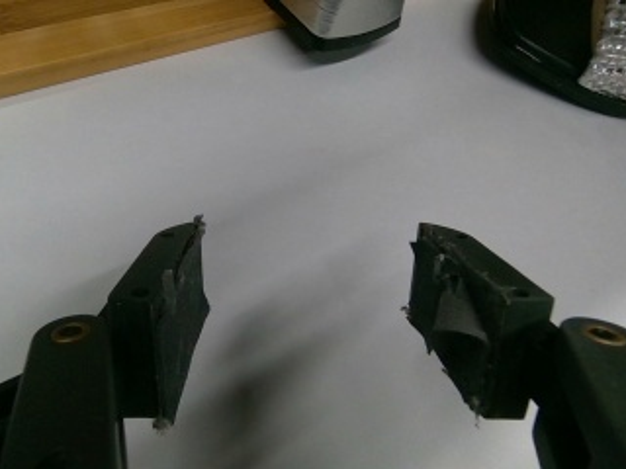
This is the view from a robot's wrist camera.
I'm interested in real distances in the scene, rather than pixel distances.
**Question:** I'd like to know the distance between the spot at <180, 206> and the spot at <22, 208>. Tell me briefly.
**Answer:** Looks like 0.050 metres.

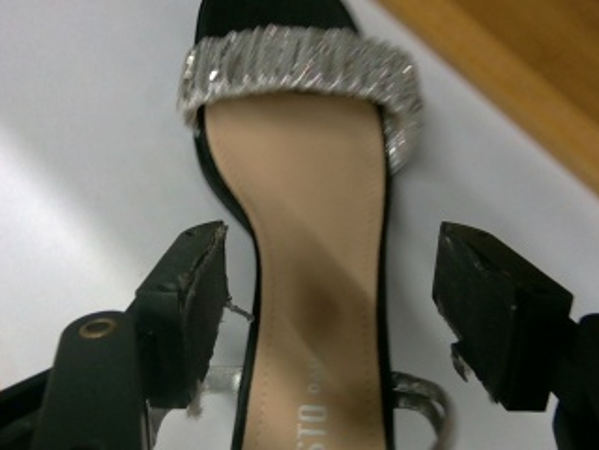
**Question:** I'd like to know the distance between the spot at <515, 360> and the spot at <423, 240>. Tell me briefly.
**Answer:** Looks like 0.121 metres.

